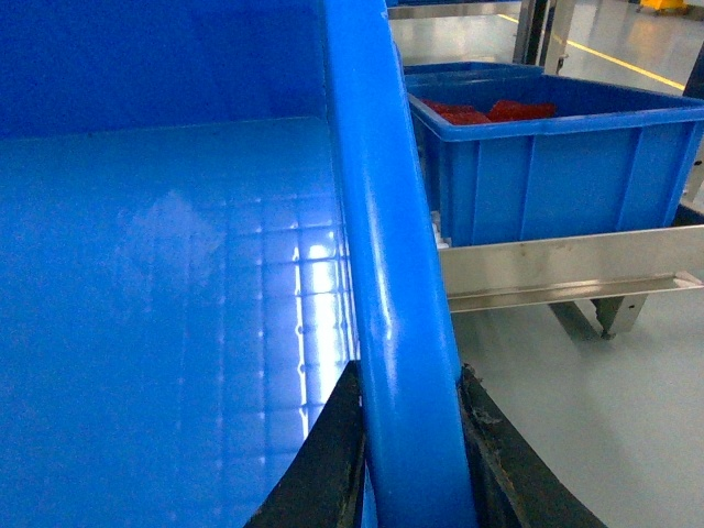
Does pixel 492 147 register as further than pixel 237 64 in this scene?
Yes

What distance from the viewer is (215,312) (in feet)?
0.81

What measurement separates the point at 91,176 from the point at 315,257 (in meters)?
0.15

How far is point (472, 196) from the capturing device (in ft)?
1.83

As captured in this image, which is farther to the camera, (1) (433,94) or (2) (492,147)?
(1) (433,94)

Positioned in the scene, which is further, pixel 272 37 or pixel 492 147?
pixel 492 147

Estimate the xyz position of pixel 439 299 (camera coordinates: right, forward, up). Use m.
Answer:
(0.015, 0.087, -0.005)

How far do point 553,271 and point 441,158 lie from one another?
236mm

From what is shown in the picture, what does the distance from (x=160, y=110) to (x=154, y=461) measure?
0.673ft

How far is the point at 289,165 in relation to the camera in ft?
0.92

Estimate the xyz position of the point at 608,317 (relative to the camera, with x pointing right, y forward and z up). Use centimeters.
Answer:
(52.5, 93.3, -9.6)

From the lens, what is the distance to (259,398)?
0.23 meters

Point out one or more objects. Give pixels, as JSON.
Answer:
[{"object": "ground", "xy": [594, 428]}]

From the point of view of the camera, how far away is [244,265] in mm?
256

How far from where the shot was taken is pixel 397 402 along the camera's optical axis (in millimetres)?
76

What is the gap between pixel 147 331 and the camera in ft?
0.79

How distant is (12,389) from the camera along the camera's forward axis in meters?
0.23

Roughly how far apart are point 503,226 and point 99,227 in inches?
18.66
